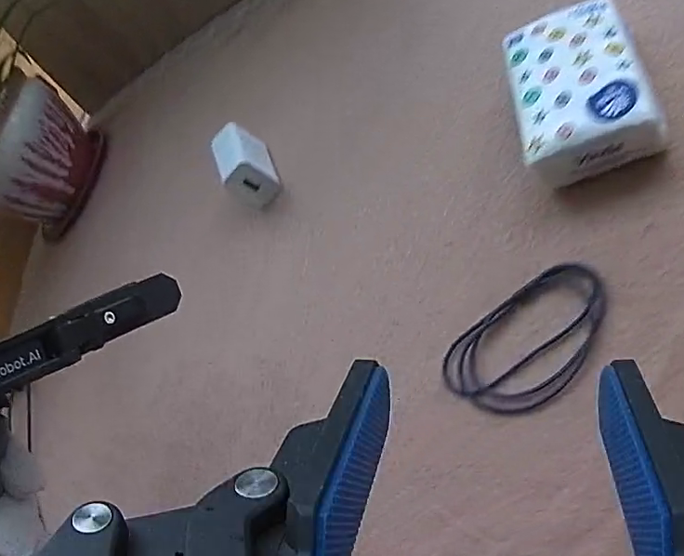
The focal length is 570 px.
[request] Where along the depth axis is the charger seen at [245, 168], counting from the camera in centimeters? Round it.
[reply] Around 33 cm.
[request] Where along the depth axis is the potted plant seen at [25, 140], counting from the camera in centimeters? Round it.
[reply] Around 51 cm.
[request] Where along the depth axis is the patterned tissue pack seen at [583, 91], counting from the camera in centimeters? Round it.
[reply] Around 19 cm.
